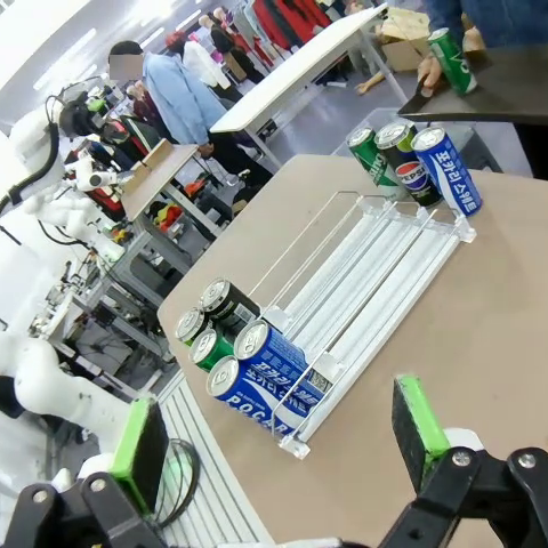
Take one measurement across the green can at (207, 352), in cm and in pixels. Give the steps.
True span ≈ 5.0 cm
Edge pixels: (195, 364), (223, 337)
Span in pixels = sqrt((223 - 195)^2 + (364 - 337)^2) = 39 px
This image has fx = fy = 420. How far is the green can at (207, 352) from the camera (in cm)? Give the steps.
Depth = focal length * true span / span in pixels = 420 * 5.0 / 39 = 53.8 cm
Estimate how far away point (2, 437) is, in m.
2.580
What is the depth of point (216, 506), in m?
0.716
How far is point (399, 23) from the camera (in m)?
2.719
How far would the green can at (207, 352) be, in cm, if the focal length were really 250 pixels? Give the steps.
Depth = focal length * true span / span in pixels = 250 * 5.0 / 39 = 32.1 cm
